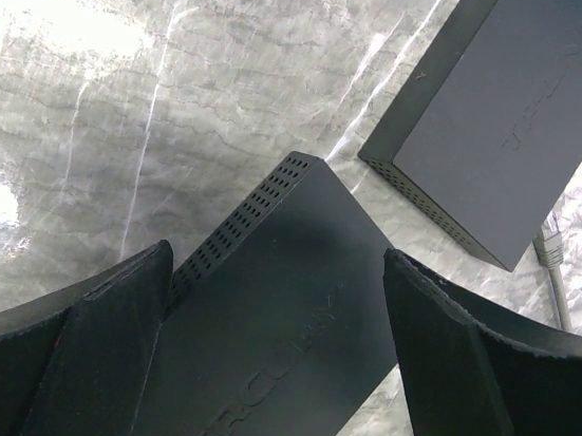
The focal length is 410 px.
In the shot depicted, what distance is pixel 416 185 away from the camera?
16.7cm

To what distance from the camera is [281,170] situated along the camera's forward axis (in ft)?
0.523

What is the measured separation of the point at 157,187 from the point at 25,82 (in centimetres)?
5.2

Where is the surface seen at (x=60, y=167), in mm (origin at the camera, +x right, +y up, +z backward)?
(-77, 17, -137)

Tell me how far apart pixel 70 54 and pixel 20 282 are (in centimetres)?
7.9

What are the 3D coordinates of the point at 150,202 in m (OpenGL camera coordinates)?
(-0.052, 0.006, -0.152)

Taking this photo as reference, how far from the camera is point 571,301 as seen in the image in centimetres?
28.0

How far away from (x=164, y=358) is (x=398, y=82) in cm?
14.6

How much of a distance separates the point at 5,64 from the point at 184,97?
0.054 m

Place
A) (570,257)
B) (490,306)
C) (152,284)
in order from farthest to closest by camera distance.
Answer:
(570,257), (152,284), (490,306)

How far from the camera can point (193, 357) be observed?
0.467 ft

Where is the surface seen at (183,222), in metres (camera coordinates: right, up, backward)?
(-0.041, -0.002, -0.159)

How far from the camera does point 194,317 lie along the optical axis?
0.458ft

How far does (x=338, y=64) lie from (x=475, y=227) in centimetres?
9.5

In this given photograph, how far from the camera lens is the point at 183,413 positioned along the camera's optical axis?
0.475 ft

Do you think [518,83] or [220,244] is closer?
[220,244]

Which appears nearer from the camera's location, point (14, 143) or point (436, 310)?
point (436, 310)

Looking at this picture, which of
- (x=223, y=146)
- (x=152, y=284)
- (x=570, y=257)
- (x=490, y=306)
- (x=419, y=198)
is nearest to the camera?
(x=490, y=306)

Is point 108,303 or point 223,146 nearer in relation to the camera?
point 108,303

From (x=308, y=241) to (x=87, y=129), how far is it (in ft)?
0.280

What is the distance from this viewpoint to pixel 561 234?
0.809ft

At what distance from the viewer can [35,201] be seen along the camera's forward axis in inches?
5.39

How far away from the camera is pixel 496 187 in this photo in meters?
0.187
